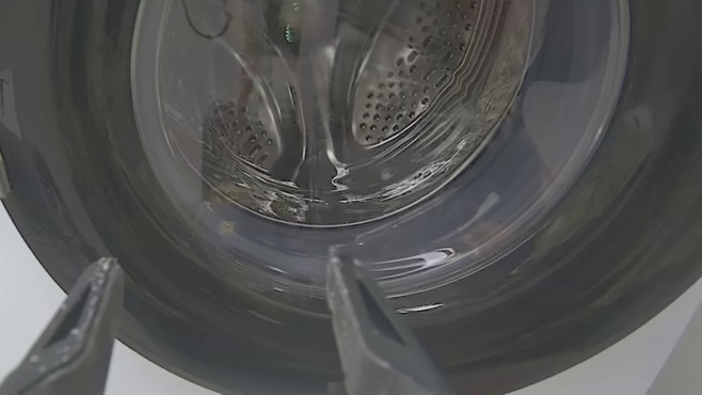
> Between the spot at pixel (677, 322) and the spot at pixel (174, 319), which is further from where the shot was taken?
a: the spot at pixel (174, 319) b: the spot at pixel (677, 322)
b
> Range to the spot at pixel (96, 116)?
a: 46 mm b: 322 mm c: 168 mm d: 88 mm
b
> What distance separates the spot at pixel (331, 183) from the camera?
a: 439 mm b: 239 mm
a
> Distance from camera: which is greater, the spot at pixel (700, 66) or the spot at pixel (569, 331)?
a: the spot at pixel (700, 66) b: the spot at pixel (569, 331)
b
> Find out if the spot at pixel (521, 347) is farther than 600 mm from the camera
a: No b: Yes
a
